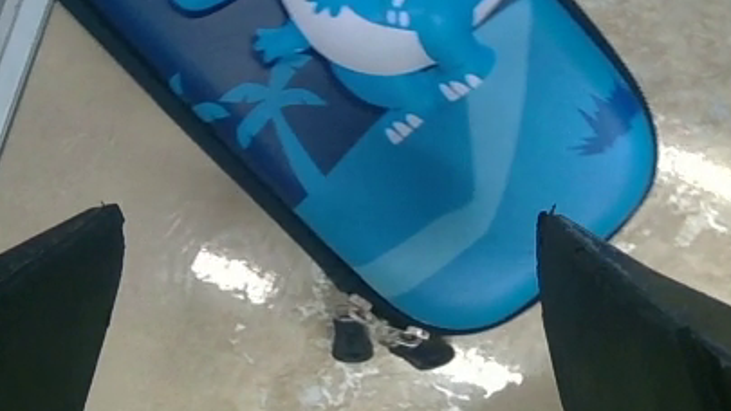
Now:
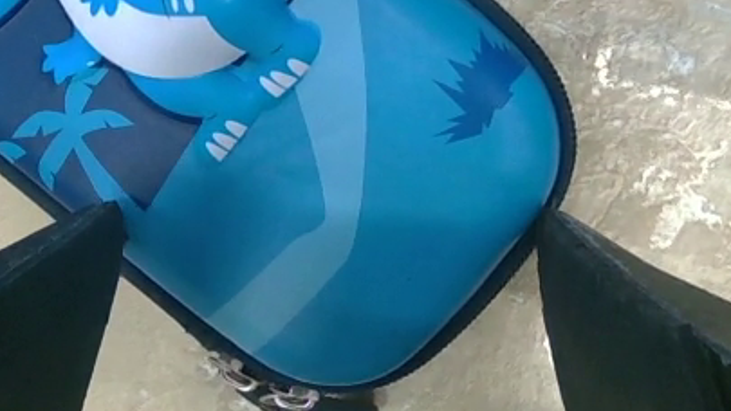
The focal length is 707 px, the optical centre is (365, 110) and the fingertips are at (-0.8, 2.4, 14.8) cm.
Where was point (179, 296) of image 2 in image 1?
[334, 246]
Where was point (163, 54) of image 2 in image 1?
[368, 54]
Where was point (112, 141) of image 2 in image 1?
[306, 116]
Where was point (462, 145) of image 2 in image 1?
[588, 159]
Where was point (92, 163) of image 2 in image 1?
[286, 131]
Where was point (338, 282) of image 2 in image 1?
[475, 249]
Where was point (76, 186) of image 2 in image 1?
[269, 148]
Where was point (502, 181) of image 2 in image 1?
[612, 188]
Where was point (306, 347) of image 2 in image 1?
[440, 297]
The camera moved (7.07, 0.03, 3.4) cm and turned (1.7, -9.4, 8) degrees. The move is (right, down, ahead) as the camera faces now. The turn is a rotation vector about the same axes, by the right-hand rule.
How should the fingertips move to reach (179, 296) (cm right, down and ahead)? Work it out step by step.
Same point in image 1: (334, 246)
Lens distortion: small
Corrected for the turn = (334, 246) rotated by (-1.7, 9.4, -8) degrees = (471, 264)
Disparity in x = 471 - 179 = 292 px
Pixels from centre = 471 - 365 = 106 px
Depth = (focal length * move right - pixels from centre * move ahead) / disparity = (707 * 7.07 - 106 * 3.4) / 292 = (4998.49 - 360.4) / 292 = 4638.09 / 292 = 15.9 cm
Right of the camera = (x - centre x) * depth / focal length = (179 - 365) * 15.9 / 707 = -4.2 cm
Down from the camera = (y - centre y) * depth / focal length = (296 - 110) * 15.9 / 707 = 4.2 cm
From the fingertips = (right, down, depth) - fingertips = (-4.2, 4.2, 15.9) - (-0.8, 2.4, 14.8) = (-3.4, 1.8, 1.1) cm
Would the fingertips close on that exact spot? no
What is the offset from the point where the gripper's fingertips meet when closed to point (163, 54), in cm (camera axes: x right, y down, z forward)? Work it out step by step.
Same point in image 1: (368, 54)
Lens distortion: small
Corrected for the turn = (368, 54) rotated by (-1.7, 9.4, -8) degrees = (478, 66)
Disparity in x = 478 - 163 = 315 px
Pixels from centre = 478 - 365 = 113 px
Depth = (focal length * move right - pixels from centre * move ahead) / disparity = (707 * 7.07 - 113 * 3.4) / 315 = (4998.49 - 384.2) / 315 = 4614.29 / 315 = 14.6 cm
Right of the camera = (x - centre x) * depth / focal length = (163 - 365) * 14.6 / 707 = -4.2 cm
Down from the camera = (y - centre y) * depth / focal length = (54 - 110) * 14.6 / 707 = -1.2 cm
From the fingertips = (right, down, depth) - fingertips = (-4.2, -1.2, 14.6) - (-0.8, 2.4, 14.8) = (-3.4, -3.6, -0.2) cm
Would the fingertips close on that exact spot? no
